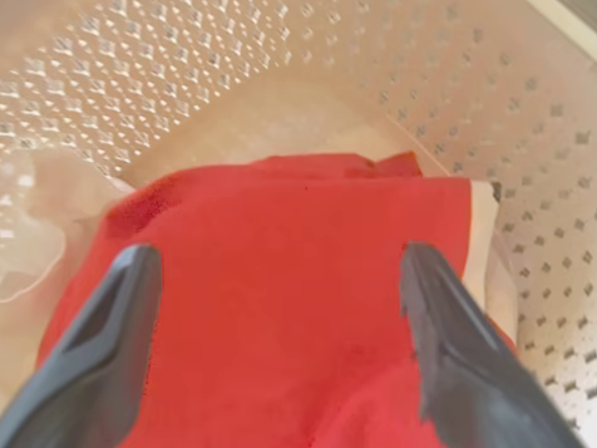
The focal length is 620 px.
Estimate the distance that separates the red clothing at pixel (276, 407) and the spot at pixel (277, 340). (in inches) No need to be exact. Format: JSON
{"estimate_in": 1}
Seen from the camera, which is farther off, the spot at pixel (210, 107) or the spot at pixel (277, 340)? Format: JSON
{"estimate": "spot at pixel (210, 107)"}
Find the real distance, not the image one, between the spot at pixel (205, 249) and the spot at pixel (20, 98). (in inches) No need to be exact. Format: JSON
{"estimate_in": 3}
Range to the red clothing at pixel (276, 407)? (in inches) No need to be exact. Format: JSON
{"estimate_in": 9}
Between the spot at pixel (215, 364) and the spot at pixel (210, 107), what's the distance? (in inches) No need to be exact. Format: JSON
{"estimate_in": 5}
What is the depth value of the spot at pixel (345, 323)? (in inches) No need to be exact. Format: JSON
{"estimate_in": 9}
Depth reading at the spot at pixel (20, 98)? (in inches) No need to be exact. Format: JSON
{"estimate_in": 9}
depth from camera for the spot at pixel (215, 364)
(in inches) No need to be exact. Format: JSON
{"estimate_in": 9}
